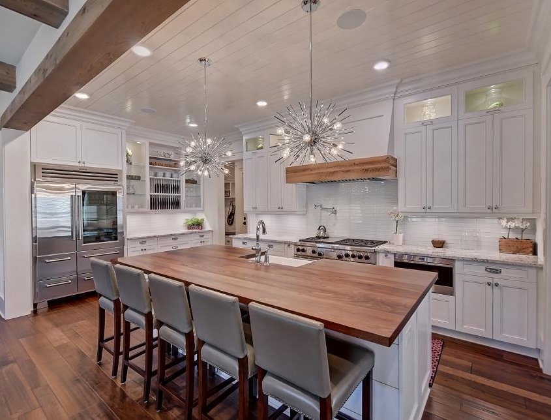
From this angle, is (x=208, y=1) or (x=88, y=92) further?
(x=88, y=92)

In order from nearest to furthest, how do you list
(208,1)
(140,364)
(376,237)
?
(208,1), (140,364), (376,237)

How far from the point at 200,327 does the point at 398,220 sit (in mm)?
3089

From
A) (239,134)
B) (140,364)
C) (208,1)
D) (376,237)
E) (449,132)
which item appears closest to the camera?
(208,1)

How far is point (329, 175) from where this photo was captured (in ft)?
12.4

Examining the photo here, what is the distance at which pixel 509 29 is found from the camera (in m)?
2.36

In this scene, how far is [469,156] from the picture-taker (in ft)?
10.2

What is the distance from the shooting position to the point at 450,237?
11.5 feet

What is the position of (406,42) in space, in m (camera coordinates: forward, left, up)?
(2.54, -1.17, 1.50)

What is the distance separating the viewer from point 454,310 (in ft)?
9.96

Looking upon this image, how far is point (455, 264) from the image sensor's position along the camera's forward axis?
3018mm

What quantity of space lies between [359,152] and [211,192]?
12.9ft

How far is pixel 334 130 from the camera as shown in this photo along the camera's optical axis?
8.16 feet

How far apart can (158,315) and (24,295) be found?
323cm

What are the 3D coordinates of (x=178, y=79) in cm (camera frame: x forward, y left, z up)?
(327, 111, 150)

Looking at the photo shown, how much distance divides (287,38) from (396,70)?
1.36 meters

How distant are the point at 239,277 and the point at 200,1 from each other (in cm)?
202

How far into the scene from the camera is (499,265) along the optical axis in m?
2.78

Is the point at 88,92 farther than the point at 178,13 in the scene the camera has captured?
Yes

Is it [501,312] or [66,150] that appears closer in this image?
[501,312]

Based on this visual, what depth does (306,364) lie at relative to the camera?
1240 millimetres

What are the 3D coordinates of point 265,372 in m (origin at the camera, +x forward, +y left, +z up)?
(1.49, 0.05, -0.85)

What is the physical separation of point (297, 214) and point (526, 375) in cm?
332
